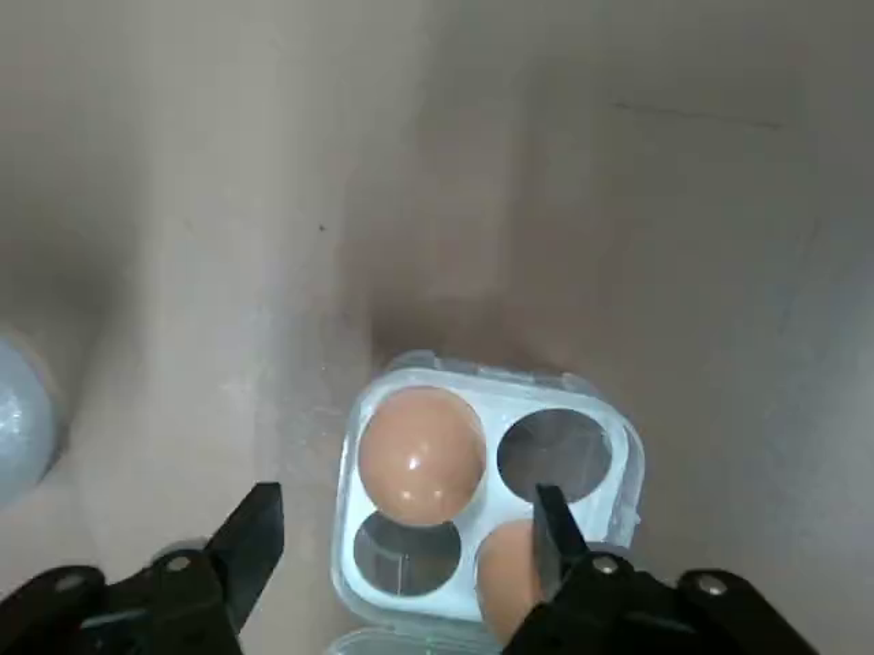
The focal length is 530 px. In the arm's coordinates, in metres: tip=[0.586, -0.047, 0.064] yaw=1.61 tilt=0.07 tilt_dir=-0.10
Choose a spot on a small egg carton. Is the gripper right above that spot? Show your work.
Small egg carton: pixel (399, 573)
Where the gripper would land: (413, 492)
Offset right in the image ≈ -0.009 m
Offset up in the image ≈ -0.056 m
Image right, in the arm's axes = (cos(yaw), sin(yaw)) = (cos(1.61), sin(1.61)) = (-0.039, 0.999)
Image up, in the arm's axes = (-sin(yaw), cos(yaw)) = (-0.999, -0.039)
Move = offset right × image right + offset up × image up = -0.009 × (-0.039, 0.999) + (-0.056) × (-0.999, -0.039) = (0.056, -0.007) m
New position = tip + move = (0.586, -0.047) + (0.056, -0.007) = (0.642, -0.054) m
Distance to move = √(0.056² + (-0.007)²) = 0.056 m
Lined up (within 0.02 m)? 0.056 ≥ 0.02, so no
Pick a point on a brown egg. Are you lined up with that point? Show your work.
Brown egg: pixel (424, 444)
Where the gripper would land: (413, 492)
Offset right in the image ≈ 0.004 m
Offset up in the image ≈ 0.014 m
Image right, in the arm's axes = (cos(yaw), sin(yaw)) = (cos(1.61), sin(1.61)) = (-0.039, 0.999)
Image up, in the arm's axes = (-sin(yaw), cos(yaw)) = (-0.999, -0.039)
Move = offset right × image right + offset up × image up = 0.004 × (-0.039, 0.999) + 0.014 × (-0.999, -0.039) = (-0.014, 0.003) m
New position = tip + move = (0.586, -0.047) + (-0.014, 0.003) = (0.572, -0.044) m
Distance to move = √((-0.014)² + 0.003²) = 0.014 m
Lined up (within 0.02 m)? 0.014 < 0.02, so yes
